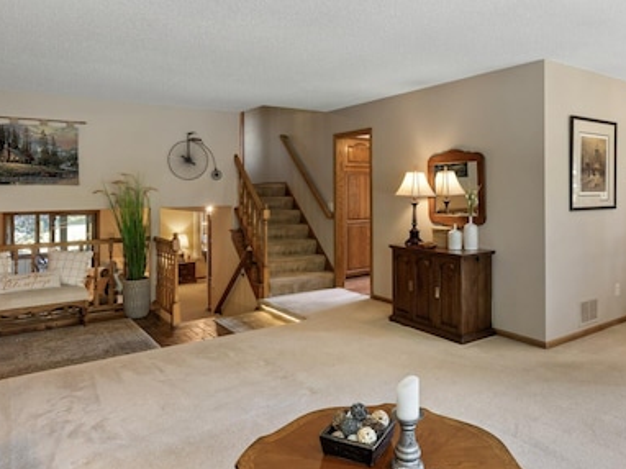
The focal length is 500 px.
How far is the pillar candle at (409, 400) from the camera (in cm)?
153.7
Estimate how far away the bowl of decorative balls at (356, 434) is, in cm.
165.6
